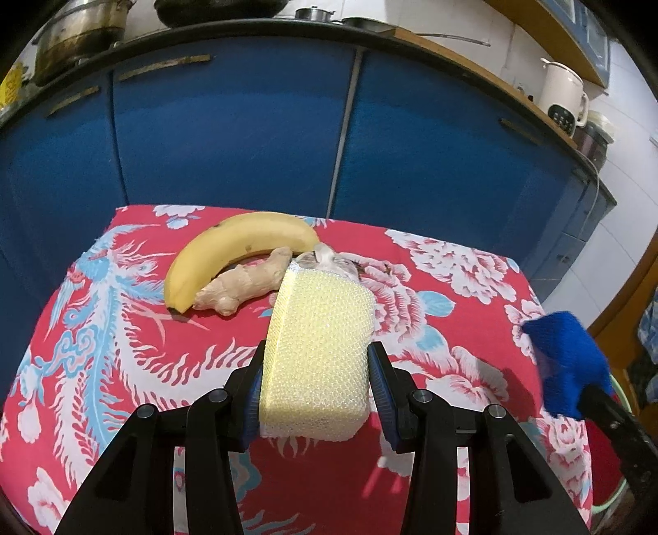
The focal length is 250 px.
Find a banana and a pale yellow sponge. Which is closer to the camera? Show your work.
Banana: pixel (241, 236), depth ≈ 20.1 cm
Pale yellow sponge: pixel (313, 391), depth ≈ 9.6 cm
Comparison: 9.6 < 20.1
Closer: pale yellow sponge
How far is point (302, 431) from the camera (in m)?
0.094
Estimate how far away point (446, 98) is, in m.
0.306
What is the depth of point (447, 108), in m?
0.318
